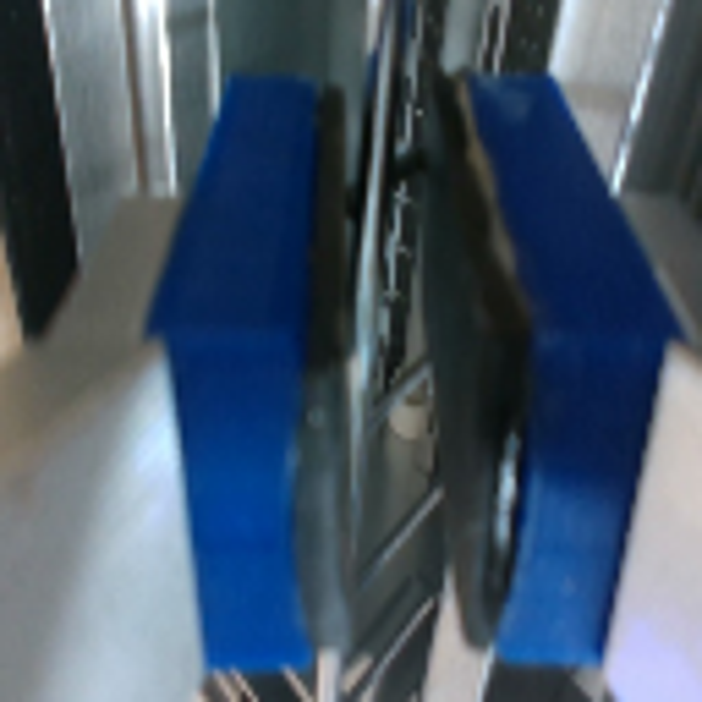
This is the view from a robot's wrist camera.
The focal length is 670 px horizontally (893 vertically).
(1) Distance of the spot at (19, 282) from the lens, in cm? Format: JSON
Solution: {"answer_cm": 13.1}
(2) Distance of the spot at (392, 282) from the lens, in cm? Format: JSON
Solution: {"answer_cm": 22.2}
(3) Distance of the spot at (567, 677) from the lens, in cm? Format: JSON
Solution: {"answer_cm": 19.7}
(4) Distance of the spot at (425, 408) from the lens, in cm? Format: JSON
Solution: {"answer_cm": 23.7}
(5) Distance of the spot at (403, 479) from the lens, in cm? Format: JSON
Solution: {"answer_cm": 23.4}
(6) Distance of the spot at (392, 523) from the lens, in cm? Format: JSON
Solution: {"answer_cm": 22.3}
